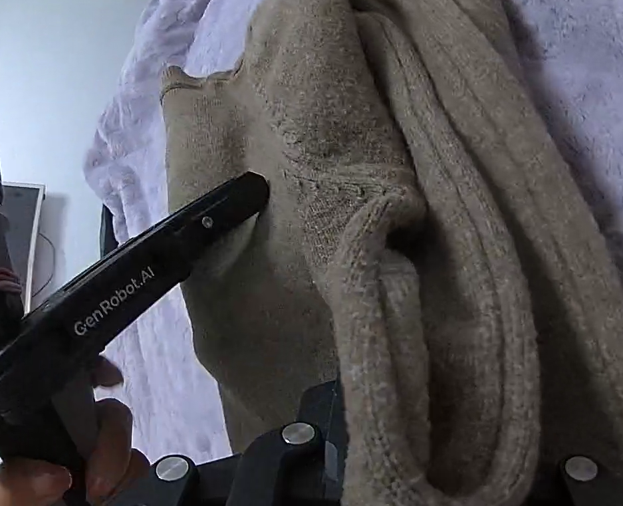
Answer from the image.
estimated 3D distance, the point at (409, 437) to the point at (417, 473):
0.8 cm.
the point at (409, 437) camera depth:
6.7 cm.
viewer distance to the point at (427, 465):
6.6 cm.
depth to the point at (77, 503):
12.6 cm.
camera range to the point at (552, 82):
9.8 cm.
